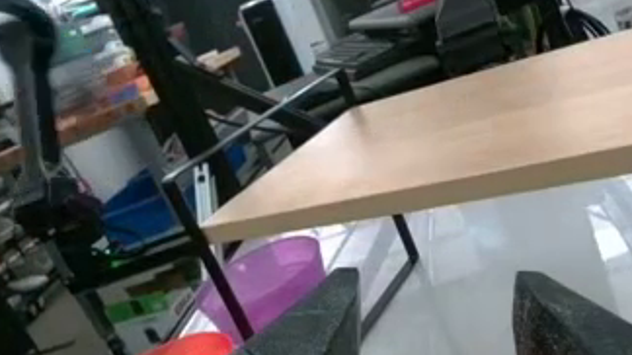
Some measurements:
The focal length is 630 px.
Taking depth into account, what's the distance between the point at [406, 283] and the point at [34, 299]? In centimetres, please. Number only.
290.4
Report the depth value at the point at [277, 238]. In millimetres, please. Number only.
716
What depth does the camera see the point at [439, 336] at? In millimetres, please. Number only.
453
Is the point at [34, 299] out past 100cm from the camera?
yep
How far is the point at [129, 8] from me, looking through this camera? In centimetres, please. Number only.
77.0
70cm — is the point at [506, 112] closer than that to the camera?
yep
